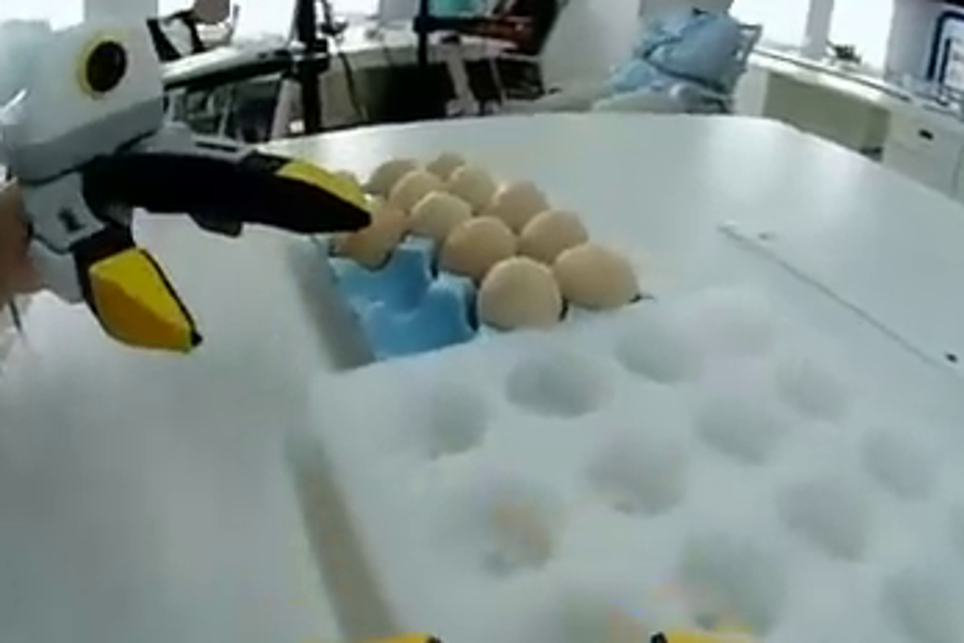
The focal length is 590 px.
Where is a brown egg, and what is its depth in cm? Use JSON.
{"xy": [483, 239], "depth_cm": 30.2}
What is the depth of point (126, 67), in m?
0.182
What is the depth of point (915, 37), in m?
5.796
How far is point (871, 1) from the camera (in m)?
5.476
